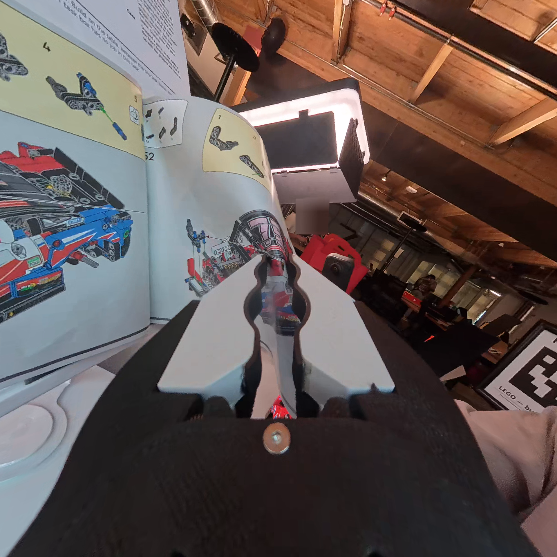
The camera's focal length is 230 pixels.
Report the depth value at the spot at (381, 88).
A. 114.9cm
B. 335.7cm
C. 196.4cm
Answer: B
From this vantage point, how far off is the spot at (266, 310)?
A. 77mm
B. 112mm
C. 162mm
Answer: C
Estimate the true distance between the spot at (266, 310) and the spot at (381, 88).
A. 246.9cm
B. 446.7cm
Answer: B
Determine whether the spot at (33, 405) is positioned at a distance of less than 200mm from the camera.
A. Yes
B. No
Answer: B
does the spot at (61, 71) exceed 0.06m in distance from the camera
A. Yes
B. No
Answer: A
